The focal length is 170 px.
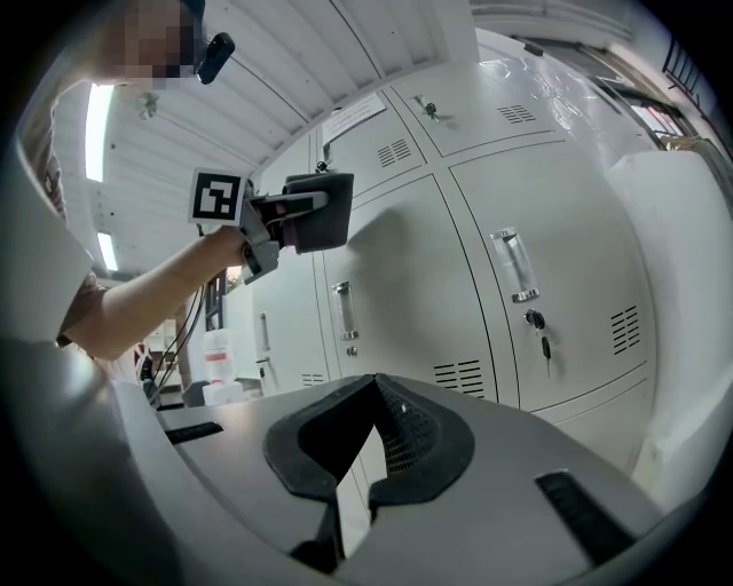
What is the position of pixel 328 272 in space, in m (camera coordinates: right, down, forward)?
(-0.086, -0.035, 0.347)

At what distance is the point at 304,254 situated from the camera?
0.39 m

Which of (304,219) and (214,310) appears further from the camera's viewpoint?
(214,310)

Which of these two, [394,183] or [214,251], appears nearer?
[214,251]

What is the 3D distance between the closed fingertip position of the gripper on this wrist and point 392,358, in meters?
0.18

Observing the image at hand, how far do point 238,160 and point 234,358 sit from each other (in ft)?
6.28

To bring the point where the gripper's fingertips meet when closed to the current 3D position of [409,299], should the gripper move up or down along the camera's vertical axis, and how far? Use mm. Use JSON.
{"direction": "up", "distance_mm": 39}

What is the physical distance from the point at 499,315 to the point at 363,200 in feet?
1.03

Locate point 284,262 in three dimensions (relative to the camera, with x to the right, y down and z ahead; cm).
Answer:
(-22.3, -7.2, 42.1)

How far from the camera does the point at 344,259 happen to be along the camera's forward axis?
333 mm

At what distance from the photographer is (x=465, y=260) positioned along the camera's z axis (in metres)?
0.23

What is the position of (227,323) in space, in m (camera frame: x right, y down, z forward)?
(-2.151, 0.500, 2.149)

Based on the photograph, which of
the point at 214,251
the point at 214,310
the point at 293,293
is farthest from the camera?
the point at 214,310

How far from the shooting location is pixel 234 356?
114.7 centimetres

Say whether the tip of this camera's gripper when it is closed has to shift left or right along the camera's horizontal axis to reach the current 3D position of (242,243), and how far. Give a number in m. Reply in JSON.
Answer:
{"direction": "left", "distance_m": 0.164}

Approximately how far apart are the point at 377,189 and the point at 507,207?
0.24m

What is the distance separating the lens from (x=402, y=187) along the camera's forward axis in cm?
29.3

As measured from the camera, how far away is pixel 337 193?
25.8cm

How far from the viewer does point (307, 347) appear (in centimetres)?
35.3

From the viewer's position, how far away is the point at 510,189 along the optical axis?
0.679 ft

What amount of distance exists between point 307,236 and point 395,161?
0.787 ft

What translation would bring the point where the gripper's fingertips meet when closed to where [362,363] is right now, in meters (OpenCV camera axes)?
(-0.007, 0.076, 0.184)

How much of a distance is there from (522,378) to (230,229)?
1.429ft

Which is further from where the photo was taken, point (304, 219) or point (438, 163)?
point (438, 163)

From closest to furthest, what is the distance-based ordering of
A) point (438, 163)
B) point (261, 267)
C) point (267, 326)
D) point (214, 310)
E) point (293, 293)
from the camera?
point (261, 267)
point (438, 163)
point (293, 293)
point (267, 326)
point (214, 310)

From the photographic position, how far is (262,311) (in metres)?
0.45
